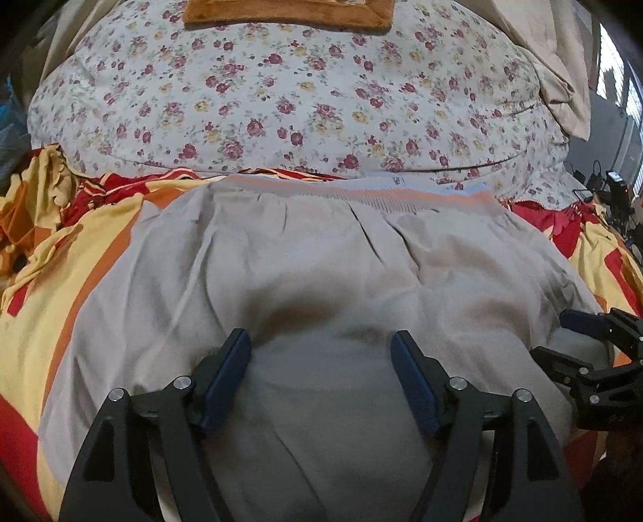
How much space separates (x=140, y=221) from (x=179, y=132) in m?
0.266

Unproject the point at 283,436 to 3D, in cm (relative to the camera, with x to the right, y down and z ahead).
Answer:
(-1.6, 6.8, 8.3)

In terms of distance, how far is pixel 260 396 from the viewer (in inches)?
3.75

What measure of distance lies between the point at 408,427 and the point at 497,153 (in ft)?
1.855

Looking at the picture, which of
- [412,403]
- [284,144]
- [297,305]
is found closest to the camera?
[412,403]

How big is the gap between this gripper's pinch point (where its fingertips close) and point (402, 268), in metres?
0.064

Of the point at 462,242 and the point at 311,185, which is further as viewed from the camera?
the point at 311,185

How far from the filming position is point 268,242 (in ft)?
0.500

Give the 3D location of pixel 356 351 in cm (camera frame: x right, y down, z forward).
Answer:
(1.7, 3.9, 11.2)

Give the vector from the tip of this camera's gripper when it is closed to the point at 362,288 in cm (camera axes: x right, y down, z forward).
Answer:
(2.3, -2.4, 0.6)

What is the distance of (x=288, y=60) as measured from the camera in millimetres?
310

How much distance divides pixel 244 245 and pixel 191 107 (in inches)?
13.63

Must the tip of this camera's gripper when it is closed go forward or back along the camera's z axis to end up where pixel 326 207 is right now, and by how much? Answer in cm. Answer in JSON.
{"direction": "forward", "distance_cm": 4.9}

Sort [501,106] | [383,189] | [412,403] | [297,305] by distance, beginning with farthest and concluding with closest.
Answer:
[501,106]
[383,189]
[297,305]
[412,403]

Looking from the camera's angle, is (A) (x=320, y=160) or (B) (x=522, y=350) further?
(A) (x=320, y=160)

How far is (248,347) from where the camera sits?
10.7 cm

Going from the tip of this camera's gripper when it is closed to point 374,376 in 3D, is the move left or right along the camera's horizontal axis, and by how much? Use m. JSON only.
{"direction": "right", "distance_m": 0.024}

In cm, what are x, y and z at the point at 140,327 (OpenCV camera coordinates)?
(-8.5, 2.7, 9.1)

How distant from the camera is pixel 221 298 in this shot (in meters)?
0.118

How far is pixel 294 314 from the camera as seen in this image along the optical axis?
0.409 ft

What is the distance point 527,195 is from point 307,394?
655 mm

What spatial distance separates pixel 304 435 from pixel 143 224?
0.165 meters

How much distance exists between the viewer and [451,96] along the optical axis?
37.5 centimetres

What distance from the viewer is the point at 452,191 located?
25.4cm

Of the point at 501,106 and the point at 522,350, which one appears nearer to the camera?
the point at 522,350

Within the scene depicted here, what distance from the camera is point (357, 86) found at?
34.3cm

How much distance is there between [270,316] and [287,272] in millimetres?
26
